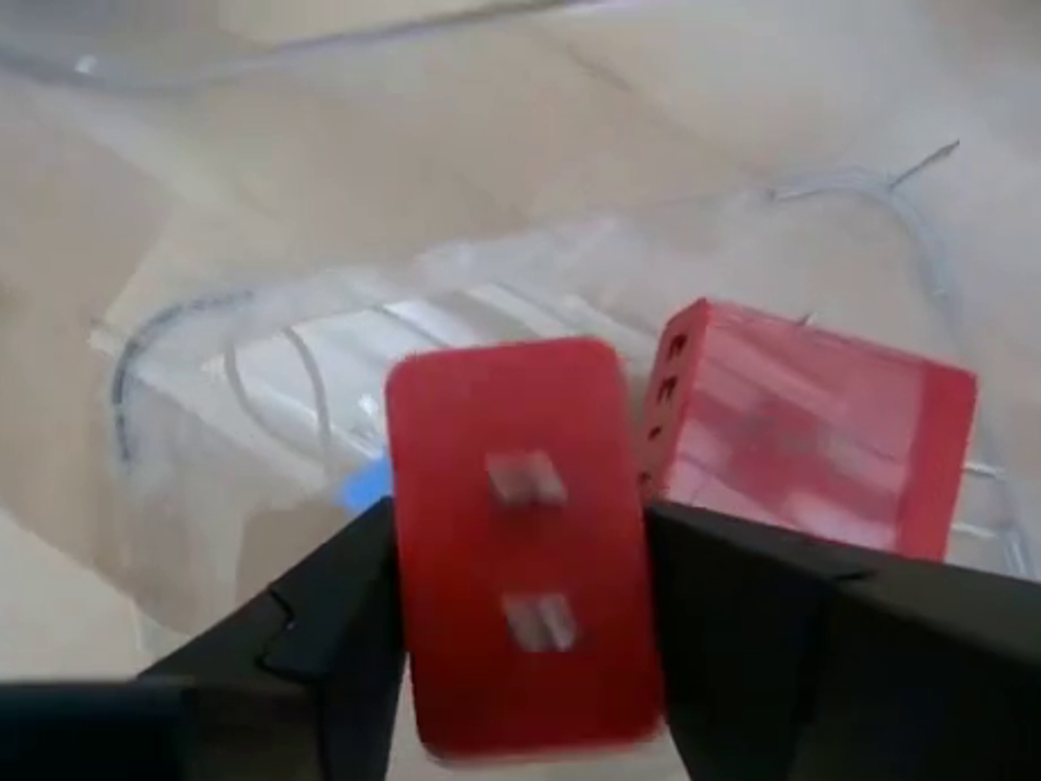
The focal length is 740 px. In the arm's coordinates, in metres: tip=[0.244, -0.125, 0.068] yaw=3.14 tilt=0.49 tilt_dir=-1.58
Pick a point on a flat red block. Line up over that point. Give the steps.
Flat red block: at (521, 544)
Where the gripper would land: (521, 530)
Gap right in the image ≈ -0.003 m
Gap up in the image ≈ 0.000 m
Image right, in the arm's axes = (cos(yaw), sin(yaw)) = (cos(3.14), sin(3.14)) = (-1.000, 0.002)
Image up, in the arm's axes = (-sin(yaw), cos(yaw)) = (-0.002, -1.000)
Move = gap right × image right + gap up × image up = -0.003 × (-1.000, 0.002) + 0.000 × (-0.002, -1.000) = (0.003, 0.000) m
Goal = tip + move = (0.244, -0.125) + (0.003, 0.000) = (0.247, -0.125) m
Length of the move = √(0.003² + 0.000²) = 0.003 m
Lined up before the move (within 0.02 m)? 0.003 < 0.02, so yes
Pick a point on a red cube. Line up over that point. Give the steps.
Red cube: at (815, 431)
Where the gripper would land: (521, 530)
Gap right in the image ≈ 0.056 m
Gap up in the image ≈ 0.017 m
Image right, in the arm's axes = (cos(yaw), sin(yaw)) = (cos(3.14), sin(3.14)) = (-1.000, 0.002)
Image up, in the arm's axes = (-sin(yaw), cos(yaw)) = (-0.002, -1.000)
Move = gap right × image right + gap up × image up = 0.056 × (-1.000, 0.002) + 0.017 × (-0.002, -1.000) = (-0.056, -0.017) m
Goal = tip + move = (0.244, -0.125) + (-0.056, -0.017) = (0.188, -0.142) m
Length of the move = √((-0.056)² + (-0.017)²) = 0.059 m
Lined up before the move (within 0.02 m)? 0.059 ≥ 0.02, so no
